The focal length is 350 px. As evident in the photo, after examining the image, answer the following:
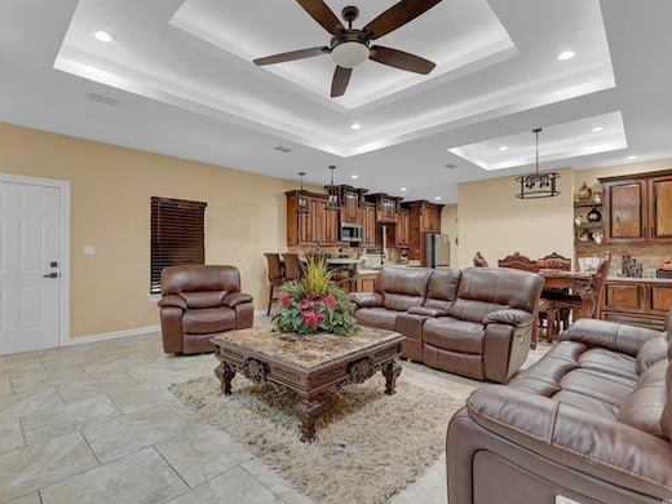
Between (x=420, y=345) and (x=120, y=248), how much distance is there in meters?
4.26

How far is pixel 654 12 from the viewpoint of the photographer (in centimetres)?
224

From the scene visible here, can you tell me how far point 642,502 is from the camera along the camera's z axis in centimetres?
99

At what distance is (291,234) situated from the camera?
7.18 m

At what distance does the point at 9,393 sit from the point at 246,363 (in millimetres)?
2177

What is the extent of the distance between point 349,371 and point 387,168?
175 inches

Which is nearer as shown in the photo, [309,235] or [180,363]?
[180,363]

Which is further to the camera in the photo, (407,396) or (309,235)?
(309,235)

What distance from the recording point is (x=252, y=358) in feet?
8.47

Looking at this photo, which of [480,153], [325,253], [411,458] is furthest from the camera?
[325,253]

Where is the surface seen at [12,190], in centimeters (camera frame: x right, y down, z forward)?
(-384, -73, 401)

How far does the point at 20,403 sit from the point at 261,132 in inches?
138

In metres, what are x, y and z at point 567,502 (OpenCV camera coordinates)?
(0.70, 0.76, 1.12)

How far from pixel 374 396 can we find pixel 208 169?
4.67m

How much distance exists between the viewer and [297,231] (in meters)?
7.10

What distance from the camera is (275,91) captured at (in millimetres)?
3762

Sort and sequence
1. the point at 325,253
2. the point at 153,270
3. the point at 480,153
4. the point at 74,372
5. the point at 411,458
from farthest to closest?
the point at 325,253, the point at 480,153, the point at 153,270, the point at 74,372, the point at 411,458

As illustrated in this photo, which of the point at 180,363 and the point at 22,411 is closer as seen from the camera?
the point at 22,411

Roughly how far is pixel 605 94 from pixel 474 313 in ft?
7.94

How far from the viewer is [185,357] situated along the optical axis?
397 cm

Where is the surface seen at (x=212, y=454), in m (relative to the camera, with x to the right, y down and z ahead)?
(-0.76, 1.23, 2.15)

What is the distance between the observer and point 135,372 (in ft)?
11.5

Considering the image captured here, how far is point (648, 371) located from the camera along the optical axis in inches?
75.1
